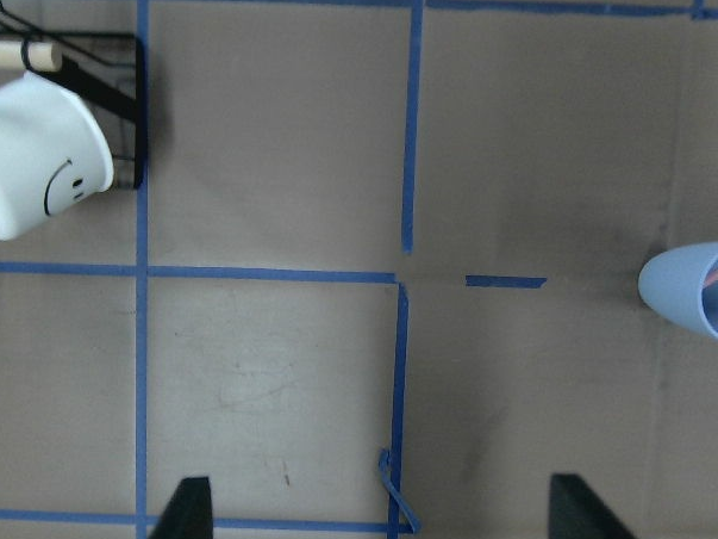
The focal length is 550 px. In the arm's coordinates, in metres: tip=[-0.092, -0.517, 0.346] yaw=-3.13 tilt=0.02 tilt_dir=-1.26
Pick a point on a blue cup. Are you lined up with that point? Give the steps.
Blue cup: at (676, 280)
Spot straight below the gripper: (356, 312)
Error right in the image ≈ 0.248 m
Error up in the image ≈ 0.033 m
Image right, in the arm's axes = (cos(yaw), sin(yaw)) = (cos(-3.13), sin(-3.13)) = (-1.000, -0.012)
Image up, in the arm's axes = (-sin(yaw), cos(yaw)) = (0.012, -1.000)
Move = error right · image right + error up · image up = 0.248 · (-1.000, -0.012) + 0.033 · (0.012, -1.000) = (-0.248, -0.036) m
Target = tip + move = (-0.092, -0.517) + (-0.248, -0.036) = (-0.340, -0.553) m
Length of the move = √((-0.248)² + (-0.036)²) = 0.251 m
Lined up (within 0.02 m)? 0.251 ≥ 0.02, so no
